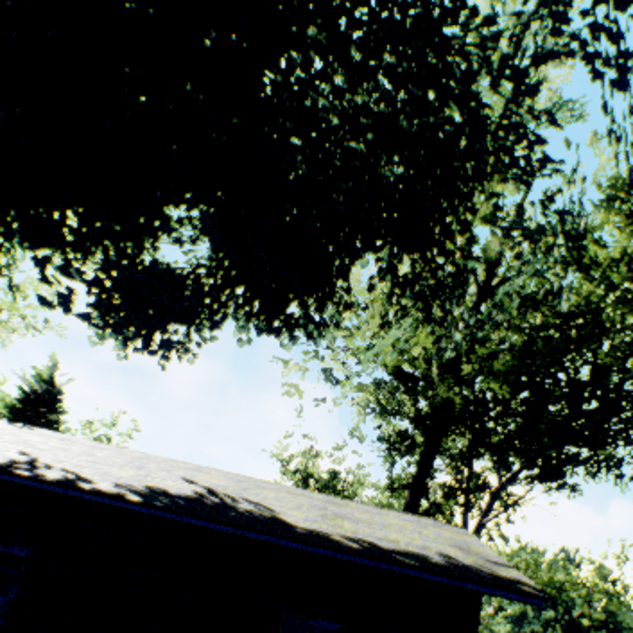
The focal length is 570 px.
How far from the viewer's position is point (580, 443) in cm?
2886

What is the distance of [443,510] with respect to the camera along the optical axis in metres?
23.4

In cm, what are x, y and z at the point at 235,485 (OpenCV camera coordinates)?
(-177, 378, 1233)

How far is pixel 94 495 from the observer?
26.7 feet

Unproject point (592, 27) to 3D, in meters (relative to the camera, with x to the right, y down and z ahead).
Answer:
(3.30, -3.33, 7.28)

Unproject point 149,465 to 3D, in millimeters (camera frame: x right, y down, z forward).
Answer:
(-3662, 3368, 12531)

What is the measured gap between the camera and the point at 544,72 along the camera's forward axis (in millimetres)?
22349

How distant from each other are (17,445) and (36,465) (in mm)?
2233

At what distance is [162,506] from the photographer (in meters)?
7.93

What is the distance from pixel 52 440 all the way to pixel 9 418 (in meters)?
25.9

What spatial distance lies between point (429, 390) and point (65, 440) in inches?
451

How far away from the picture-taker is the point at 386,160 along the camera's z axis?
1204 centimetres

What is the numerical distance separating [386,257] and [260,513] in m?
9.63

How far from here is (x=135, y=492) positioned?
8.65 metres

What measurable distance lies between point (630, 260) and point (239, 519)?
59.8 feet

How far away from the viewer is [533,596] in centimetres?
728

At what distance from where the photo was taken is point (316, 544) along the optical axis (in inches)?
302
